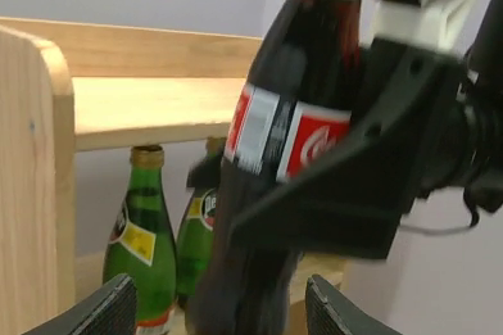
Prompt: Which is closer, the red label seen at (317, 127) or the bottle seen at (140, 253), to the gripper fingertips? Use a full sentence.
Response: Measured against the red label seen at (317, 127) and the bottle seen at (140, 253), the gripper tips sit closer to the red label.

